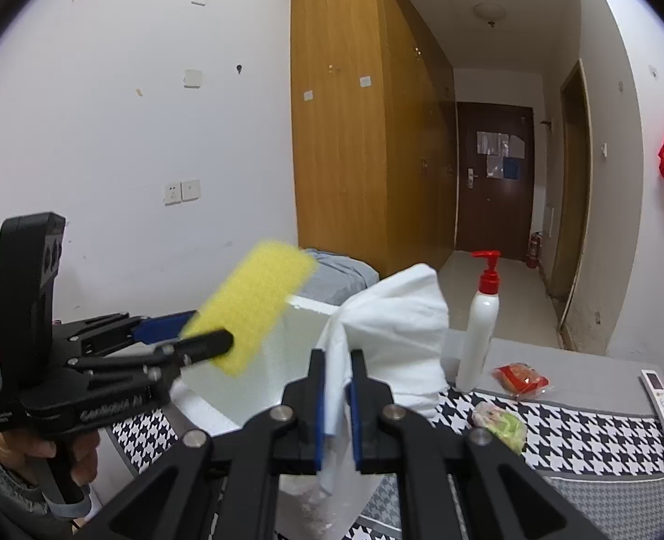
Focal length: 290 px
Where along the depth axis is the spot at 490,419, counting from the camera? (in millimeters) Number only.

265

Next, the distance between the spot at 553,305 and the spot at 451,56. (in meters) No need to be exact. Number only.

3.04

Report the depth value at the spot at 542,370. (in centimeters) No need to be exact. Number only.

36

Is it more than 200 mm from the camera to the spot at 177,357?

No.

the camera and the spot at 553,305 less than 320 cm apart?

Yes.

